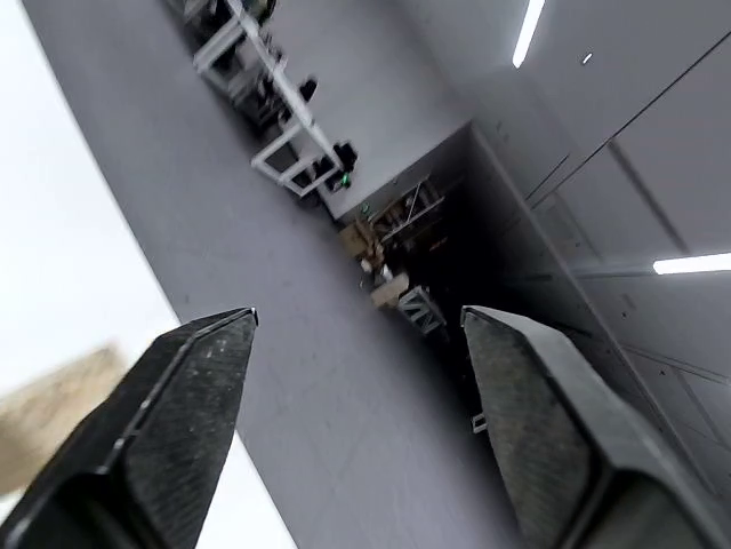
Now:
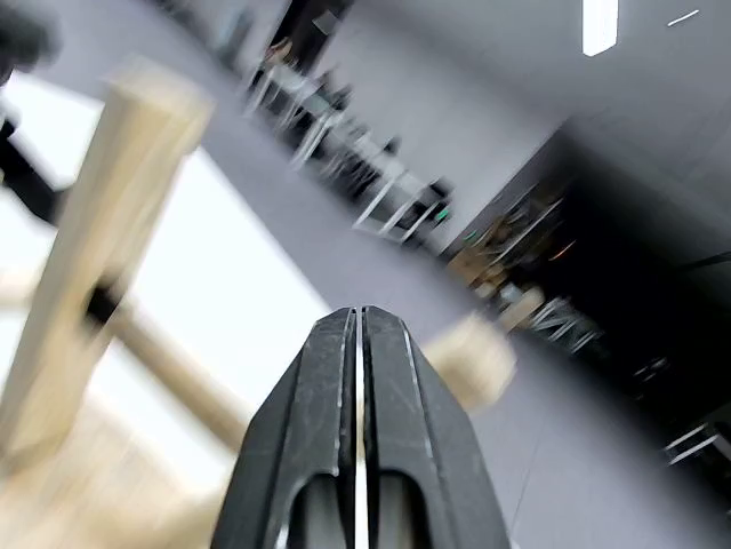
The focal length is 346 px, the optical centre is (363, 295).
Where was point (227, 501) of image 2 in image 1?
on the gripper
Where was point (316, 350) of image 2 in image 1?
on the gripper
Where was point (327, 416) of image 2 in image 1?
on the gripper
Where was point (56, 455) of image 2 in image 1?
out of view
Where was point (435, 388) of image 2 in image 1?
on the gripper
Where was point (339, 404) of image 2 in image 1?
on the gripper
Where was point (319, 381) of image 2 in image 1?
on the gripper
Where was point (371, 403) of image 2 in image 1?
on the gripper
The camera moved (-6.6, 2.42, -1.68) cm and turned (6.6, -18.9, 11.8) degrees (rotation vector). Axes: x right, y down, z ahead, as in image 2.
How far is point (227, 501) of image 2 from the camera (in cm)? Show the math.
Same point in image 1: it moves with the camera, so can't triangulate
Depth ≈ 5.4 cm
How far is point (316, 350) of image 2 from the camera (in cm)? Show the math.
Same point in image 1: it moves with the camera, so can't triangulate
Depth ≈ 7.2 cm
